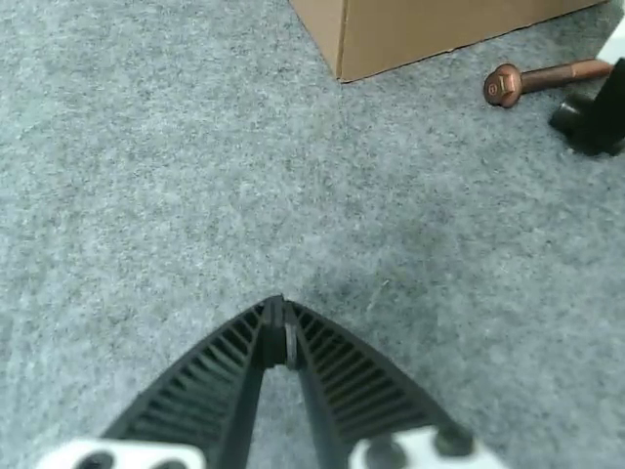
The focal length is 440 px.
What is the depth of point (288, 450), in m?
0.16
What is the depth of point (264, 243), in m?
0.19
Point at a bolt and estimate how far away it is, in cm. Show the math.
Location: (547, 78)
Edges: (483, 93), (587, 59)
Size in the image = sqrt((587 - 483)^2 + (93 - 59)^2) = 109 px
Physical size ≈ 6.0 cm
Depth = focal length * physical size / size in the image = 440 * 6.0 / 109 = 24.2 cm
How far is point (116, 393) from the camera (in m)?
0.16
